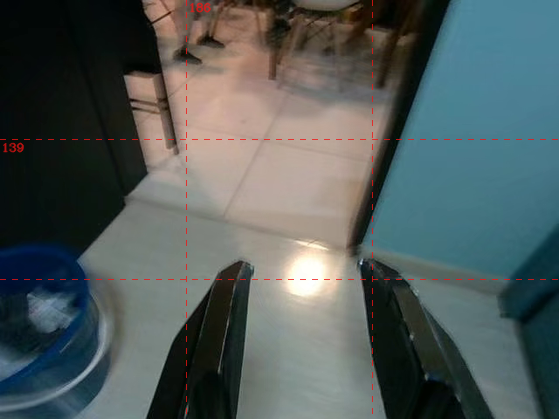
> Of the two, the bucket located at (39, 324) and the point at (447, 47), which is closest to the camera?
The point at (447, 47) is nearer the lens.
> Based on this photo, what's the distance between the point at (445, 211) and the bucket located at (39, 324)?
Approximately 0.931 m.
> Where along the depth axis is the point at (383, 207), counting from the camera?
The camera is 0.920 m from the point at (383, 207).
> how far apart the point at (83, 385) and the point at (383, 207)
~0.772 m
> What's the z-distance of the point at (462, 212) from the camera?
It's about 0.871 m away.
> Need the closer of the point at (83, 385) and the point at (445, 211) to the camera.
The point at (83, 385) is the nearer one.
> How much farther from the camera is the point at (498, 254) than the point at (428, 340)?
My estimate is 0.864 m.
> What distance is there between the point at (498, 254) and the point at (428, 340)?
My estimate is 1.020 m.
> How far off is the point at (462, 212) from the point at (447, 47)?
Around 0.410 m.
